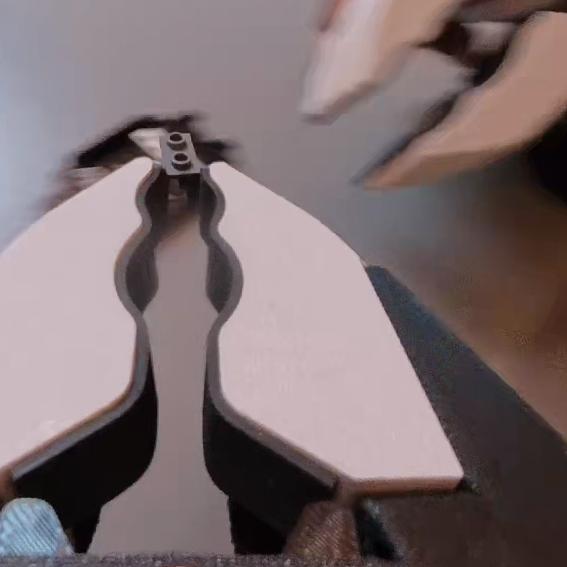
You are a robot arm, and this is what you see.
Input: For this image, determine the depth of the grey table seen at (36, 32).
1. 0.283 m 2. 0.062 m 3. 0.102 m 4. 0.170 m
Output: 1
Input: Please report the distance between the lens and the spot at (99, 250).
1. 0.092 m 2. 0.189 m
Output: 1
Input: In terms of distance to the camera, which is greater: the spot at (423, 244) or the spot at (183, 388)?
1. the spot at (183, 388) 2. the spot at (423, 244)
Output: 2
Input: does the spot at (270, 134) exceed 0.67 m in distance from the camera
1. Yes 2. No
Output: 2
Input: Between the spot at (273, 347) and the spot at (506, 371), what's closest to the camera?
1. the spot at (506, 371) 2. the spot at (273, 347)
Output: 2
Input: What's the depth of the spot at (79, 242) in this frame?
1. 0.093 m 2. 0.054 m 3. 0.032 m
Output: 1
Input: Could you tell me how far apart the spot at (79, 242) and the grey table seen at (36, 32) really are?
1. 0.142 m 2. 0.253 m 3. 0.079 m
Output: 2
